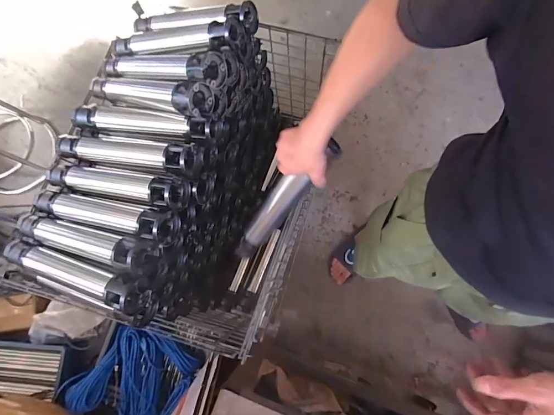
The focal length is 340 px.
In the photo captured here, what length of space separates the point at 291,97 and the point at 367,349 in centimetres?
105.2

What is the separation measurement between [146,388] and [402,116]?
154.1 cm

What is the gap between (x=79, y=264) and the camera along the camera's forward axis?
746 mm

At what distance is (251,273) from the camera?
1236mm

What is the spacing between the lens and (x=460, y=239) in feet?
1.558

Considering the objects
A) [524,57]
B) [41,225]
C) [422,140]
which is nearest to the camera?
[524,57]

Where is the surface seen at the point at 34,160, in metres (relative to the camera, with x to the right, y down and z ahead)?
(-1.151, -0.227, 1.668)

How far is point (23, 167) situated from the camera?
1.636 meters

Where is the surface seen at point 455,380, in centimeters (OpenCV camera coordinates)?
(68.4, 66.2, 131.7)

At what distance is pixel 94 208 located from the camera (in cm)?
77.8

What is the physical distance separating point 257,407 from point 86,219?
0.534 meters

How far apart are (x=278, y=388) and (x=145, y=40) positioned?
1098mm

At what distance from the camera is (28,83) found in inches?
67.70

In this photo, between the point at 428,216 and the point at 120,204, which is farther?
the point at 120,204

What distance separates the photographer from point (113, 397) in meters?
1.226

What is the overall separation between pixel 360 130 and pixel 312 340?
94.1cm

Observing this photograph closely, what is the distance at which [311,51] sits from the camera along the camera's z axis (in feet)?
3.103

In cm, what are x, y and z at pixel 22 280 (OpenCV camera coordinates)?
(-61.0, 17.5, 85.3)

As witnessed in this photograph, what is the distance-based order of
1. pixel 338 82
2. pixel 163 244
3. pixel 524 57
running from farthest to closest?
pixel 163 244 → pixel 338 82 → pixel 524 57

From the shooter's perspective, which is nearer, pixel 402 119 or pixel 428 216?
pixel 428 216

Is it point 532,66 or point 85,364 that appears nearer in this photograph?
point 532,66

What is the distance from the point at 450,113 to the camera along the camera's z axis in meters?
1.627

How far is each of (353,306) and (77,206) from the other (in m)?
1.115
